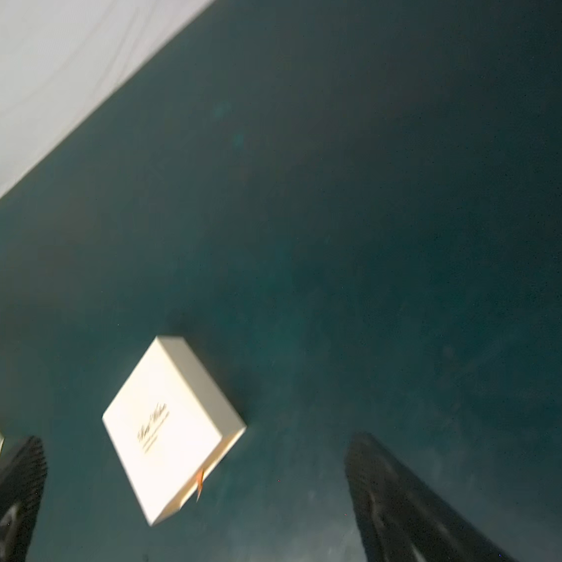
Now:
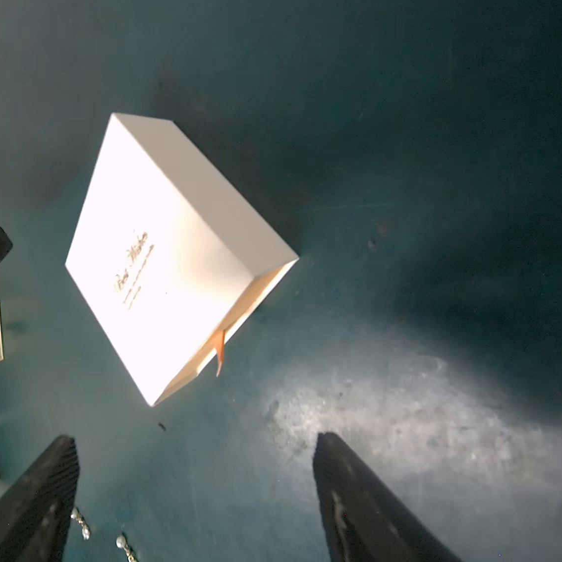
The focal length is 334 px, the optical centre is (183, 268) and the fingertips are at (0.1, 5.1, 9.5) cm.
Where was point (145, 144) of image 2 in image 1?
[171, 356]
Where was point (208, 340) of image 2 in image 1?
[193, 476]
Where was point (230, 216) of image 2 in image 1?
[212, 401]
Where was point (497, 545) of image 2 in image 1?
out of view
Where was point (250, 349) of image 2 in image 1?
[217, 486]
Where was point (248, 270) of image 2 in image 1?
[220, 434]
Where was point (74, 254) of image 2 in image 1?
[111, 410]
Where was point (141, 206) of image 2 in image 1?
[164, 389]
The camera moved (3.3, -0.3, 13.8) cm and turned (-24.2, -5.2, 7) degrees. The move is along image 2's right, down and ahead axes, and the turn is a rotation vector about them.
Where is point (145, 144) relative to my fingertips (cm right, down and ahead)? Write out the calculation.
Match in image 1: (171, 356)
Lens distortion: small, but non-square pixels can throw off triangulation
Depth ≈ 13.6 cm
Right of the camera ≈ -1.5 cm
Down from the camera ≈ -4.7 cm
From the fingertips = (right, down, depth) - fingertips = (-1.5, -4.7, 13.6) - (0.1, 5.1, 9.5) = (-1.6, -9.8, 4.1) cm
Between the fingers? no
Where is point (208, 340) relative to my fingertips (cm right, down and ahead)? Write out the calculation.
Match in image 1: (193, 476)
Lens distortion: small, but non-square pixels can throw off triangulation
Depth ≈ 13.6 cm
Right of the camera ≈ 1.0 cm
Down from the camera ≈ 2.7 cm
From the fingertips = (right, down, depth) - fingertips = (1.0, 2.7, 13.6) - (0.1, 5.1, 9.5) = (0.9, -2.4, 4.1) cm
Between the fingers? no
